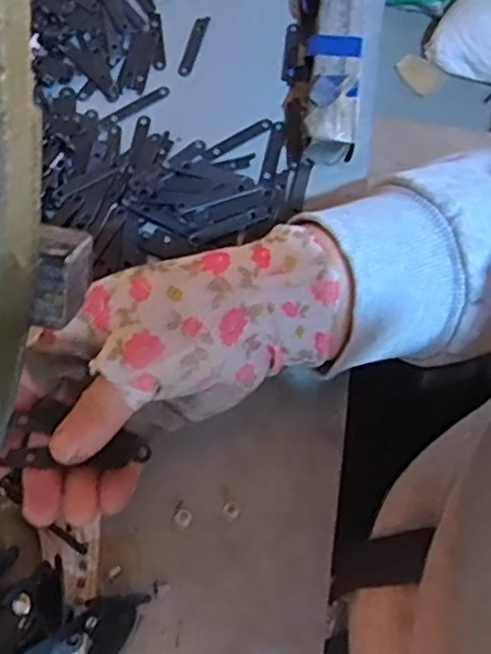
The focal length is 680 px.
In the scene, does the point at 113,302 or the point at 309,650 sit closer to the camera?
the point at 113,302

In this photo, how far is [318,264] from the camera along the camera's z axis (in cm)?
28.8

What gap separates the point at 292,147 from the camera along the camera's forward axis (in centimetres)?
41.5

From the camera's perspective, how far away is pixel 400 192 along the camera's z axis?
1.046ft

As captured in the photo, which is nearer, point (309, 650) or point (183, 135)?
point (309, 650)

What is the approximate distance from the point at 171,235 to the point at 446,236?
0.510 feet

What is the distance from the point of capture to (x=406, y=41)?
1527 mm

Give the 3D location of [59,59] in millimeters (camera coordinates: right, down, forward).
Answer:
(-122, -175, 427)

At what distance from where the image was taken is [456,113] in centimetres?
152.8

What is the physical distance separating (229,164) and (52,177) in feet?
0.349

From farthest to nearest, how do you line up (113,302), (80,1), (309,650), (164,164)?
(80,1)
(164,164)
(309,650)
(113,302)

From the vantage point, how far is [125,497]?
11.01 inches

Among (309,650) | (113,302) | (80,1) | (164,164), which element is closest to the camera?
(113,302)

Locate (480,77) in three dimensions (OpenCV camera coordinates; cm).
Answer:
(50.3, -54.7, 150.2)

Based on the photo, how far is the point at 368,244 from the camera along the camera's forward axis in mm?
295

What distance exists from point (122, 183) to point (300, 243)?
0.487ft

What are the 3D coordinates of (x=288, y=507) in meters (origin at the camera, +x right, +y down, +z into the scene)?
(0.019, 0.086, 0.339)

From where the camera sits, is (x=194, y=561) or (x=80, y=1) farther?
(x=80, y=1)

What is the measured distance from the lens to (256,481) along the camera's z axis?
340 mm

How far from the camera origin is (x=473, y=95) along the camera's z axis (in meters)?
1.511

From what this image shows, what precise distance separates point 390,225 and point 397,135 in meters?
1.336

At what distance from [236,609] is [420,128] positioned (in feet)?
4.614

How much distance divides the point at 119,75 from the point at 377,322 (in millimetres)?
246
